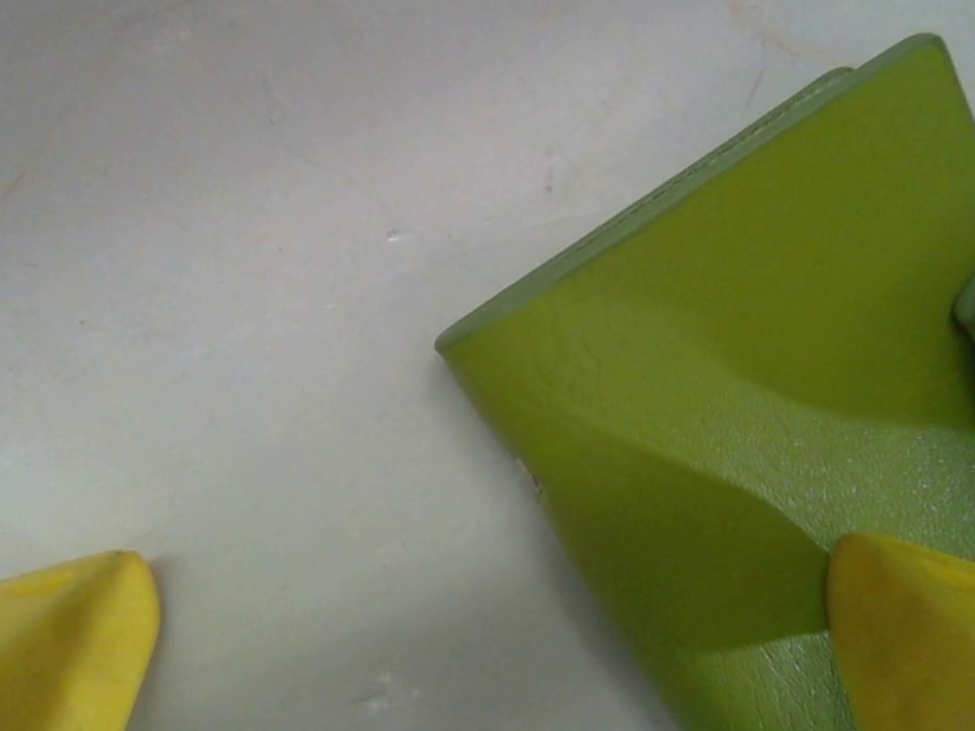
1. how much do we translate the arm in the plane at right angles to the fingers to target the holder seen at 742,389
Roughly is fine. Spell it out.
Right by three centimetres, up by three centimetres
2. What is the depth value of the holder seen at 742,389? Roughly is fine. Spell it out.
Eight centimetres
